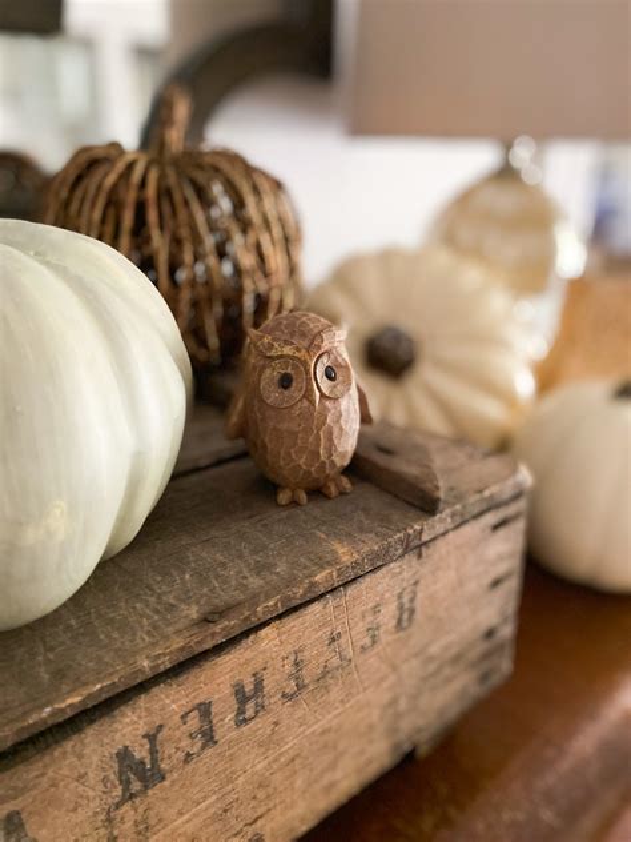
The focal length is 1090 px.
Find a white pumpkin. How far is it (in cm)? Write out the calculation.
Location: (434, 343)
Edges: (341, 265), (519, 415)
Apparent size = sqrt((519 - 341)**2 + (415 - 265)**2) = 233 px
Real size ~ 18.7 cm
Depth = focal length * real size / apparent size = 1090 * 18.7 / 233 = 87.5 cm
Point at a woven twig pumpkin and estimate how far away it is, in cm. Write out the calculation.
Location: (188, 229)
Edges: (87, 147), (286, 309)
Apparent size = sqrt((286 - 87)**2 + (309 - 147)**2) = 257 px
Real size ~ 17.3 cm
Depth = focal length * real size / apparent size = 1090 * 17.3 / 257 = 73.4 cm
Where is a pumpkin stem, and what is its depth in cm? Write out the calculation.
Location: (172, 121)
Edges: (164, 155), (180, 85)
Apparent size = sqrt((180 - 164)**2 + (155 - 85)**2) = 72 px
Real size ~ 4.8 cm
Depth = focal length * real size / apparent size = 1090 * 4.8 / 72 = 72.7 cm
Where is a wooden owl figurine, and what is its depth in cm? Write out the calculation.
Location: (298, 405)
Edges: (292, 313), (305, 502)
Apparent size = sqrt((305 - 292)**2 + (502 - 313)**2) = 189 px
Real size ~ 10.7 cm
Depth = focal length * real size / apparent size = 1090 * 10.7 / 189 = 61.7 cm
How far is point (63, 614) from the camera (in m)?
0.564
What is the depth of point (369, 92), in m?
1.051
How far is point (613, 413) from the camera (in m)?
0.837
